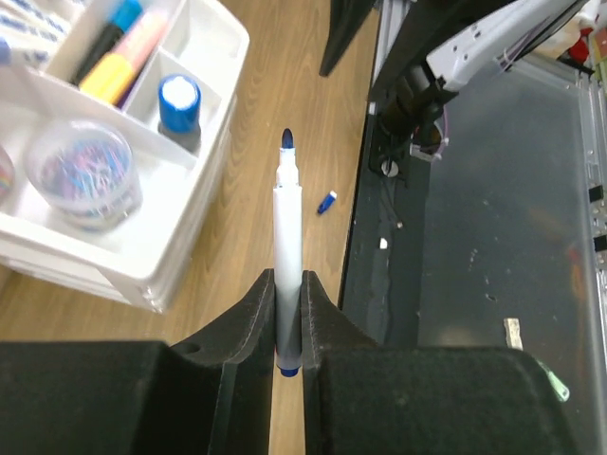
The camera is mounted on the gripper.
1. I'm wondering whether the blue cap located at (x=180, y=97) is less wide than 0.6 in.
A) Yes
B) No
B)
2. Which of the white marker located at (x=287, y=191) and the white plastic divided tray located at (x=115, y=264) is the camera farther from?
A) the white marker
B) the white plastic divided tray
B)
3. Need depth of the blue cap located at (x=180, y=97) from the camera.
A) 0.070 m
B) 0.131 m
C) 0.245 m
C)
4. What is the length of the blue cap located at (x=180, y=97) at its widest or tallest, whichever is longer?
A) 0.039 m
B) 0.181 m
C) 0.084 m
A)
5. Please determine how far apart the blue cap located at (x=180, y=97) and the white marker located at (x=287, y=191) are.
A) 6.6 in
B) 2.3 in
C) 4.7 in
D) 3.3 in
A)
